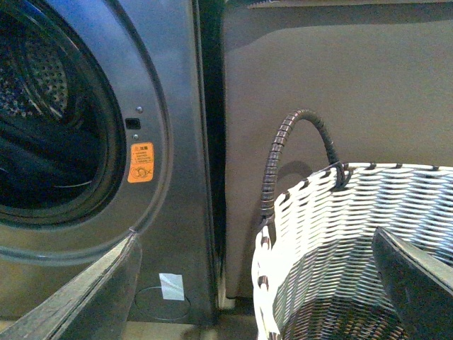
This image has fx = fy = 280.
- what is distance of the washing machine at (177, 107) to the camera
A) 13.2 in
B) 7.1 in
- A
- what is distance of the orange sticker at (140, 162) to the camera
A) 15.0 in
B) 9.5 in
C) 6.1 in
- A
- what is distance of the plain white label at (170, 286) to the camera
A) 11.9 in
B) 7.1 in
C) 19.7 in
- C
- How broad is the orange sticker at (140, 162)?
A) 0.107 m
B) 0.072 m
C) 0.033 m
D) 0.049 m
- C
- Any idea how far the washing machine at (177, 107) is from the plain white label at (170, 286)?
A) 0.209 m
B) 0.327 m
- B
